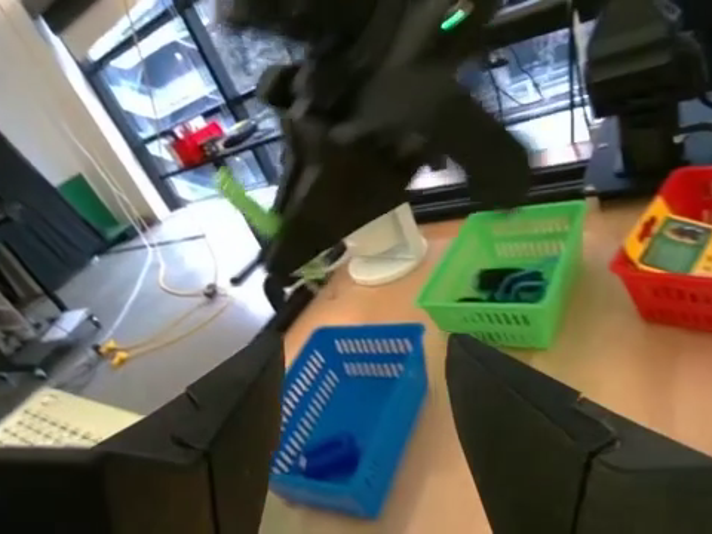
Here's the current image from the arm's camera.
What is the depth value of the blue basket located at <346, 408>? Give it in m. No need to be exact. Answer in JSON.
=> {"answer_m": 0.42}
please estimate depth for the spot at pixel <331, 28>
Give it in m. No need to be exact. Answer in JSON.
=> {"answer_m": 0.19}
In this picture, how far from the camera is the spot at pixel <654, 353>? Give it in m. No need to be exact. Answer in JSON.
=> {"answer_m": 0.35}
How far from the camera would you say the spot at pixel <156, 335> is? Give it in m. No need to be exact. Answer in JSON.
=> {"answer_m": 2.76}
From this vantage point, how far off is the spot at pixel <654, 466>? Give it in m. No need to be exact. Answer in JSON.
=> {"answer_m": 0.05}
